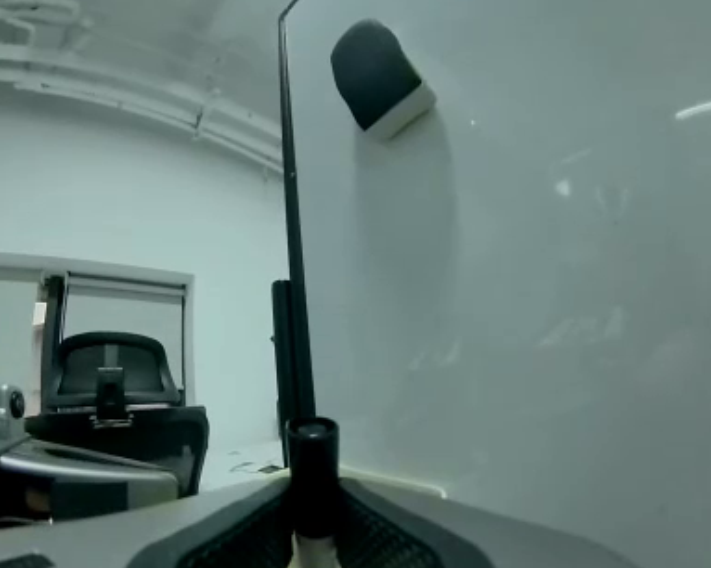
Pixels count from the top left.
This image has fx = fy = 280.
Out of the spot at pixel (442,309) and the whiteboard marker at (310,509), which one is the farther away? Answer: spot at pixel (442,309)
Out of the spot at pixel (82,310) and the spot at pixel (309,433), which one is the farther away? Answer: spot at pixel (82,310)
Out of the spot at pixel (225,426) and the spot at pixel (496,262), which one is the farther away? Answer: spot at pixel (225,426)
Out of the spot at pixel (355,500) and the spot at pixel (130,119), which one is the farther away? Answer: spot at pixel (130,119)
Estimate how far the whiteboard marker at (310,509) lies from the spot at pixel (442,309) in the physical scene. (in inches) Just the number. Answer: 4.7
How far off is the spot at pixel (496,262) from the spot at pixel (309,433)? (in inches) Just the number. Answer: 4.7
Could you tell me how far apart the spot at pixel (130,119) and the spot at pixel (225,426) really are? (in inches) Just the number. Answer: 86.9
